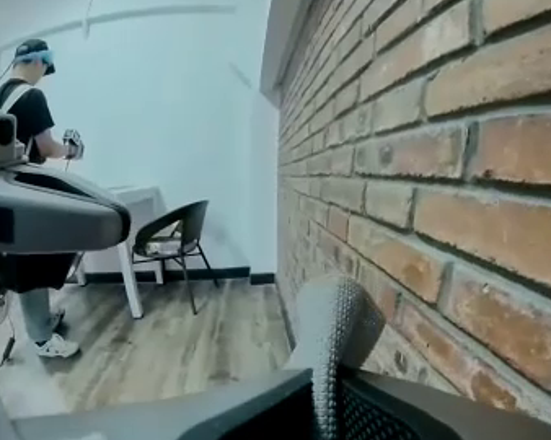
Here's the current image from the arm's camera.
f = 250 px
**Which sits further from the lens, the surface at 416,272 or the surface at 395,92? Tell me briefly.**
That would be the surface at 395,92.

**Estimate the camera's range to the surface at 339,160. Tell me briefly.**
Around 0.46 metres.

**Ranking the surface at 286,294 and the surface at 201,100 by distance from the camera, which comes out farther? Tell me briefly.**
The surface at 201,100 lies farther out.

